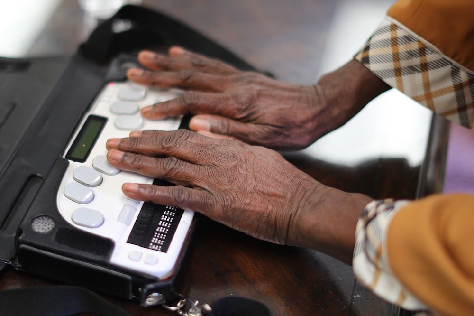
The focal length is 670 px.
From the camera's point of view, is the point at (296, 148) or the white key seen at (87, 218) farther away?
A. the point at (296, 148)
B. the white key seen at (87, 218)
A
From the camera's point of view, is the point at (13, 242) or the point at (372, 190) farther away?
A. the point at (13, 242)
B. the point at (372, 190)
B
Give the depth of the braille notetaker device seen at (104, 181) relative to the camera.
A. 364 millimetres
B. 118 millimetres
C. 208 millimetres
D. 640 millimetres
D
distance from the white key seen at (87, 218) to the point at (372, 190)?
A. 428 millimetres
B. 302 millimetres
B
I want to know how far the point at (305, 134) is from the camera.
A. 2387 millimetres
B. 400 millimetres
C. 1316 millimetres
D. 726 millimetres
D
